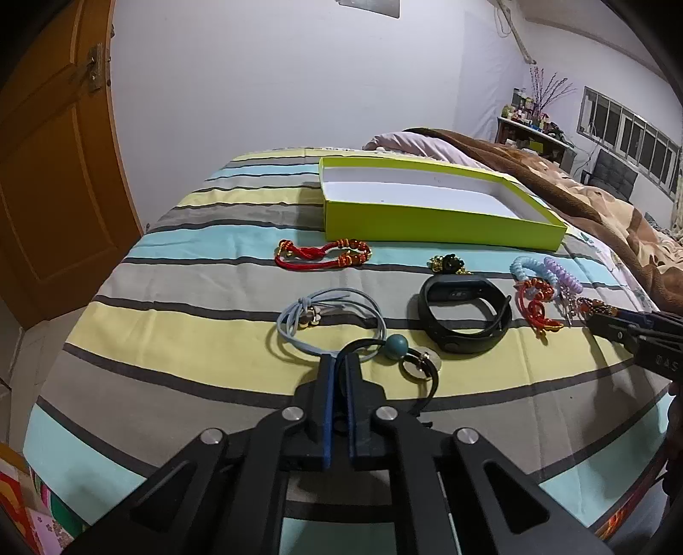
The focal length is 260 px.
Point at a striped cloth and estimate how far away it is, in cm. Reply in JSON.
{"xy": [176, 349], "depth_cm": 12.6}
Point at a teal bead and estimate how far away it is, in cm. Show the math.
Pixel: (395, 349)
Opposite edges: (391, 359), (400, 335)
Size in the image = sqrt((400 - 391)^2 + (359 - 335)^2) = 26 px
Physical size: about 1.3 cm
Depth = focal length * physical size / size in the image = 260 * 1.3 / 26 = 13.0 cm
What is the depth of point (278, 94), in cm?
94.0
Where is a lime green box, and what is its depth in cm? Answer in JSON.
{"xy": [413, 191], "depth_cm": 29.7}
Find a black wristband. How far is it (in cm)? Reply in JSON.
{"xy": [447, 287], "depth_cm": 15.8}
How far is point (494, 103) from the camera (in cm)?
151.8
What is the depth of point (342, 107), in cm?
112.5
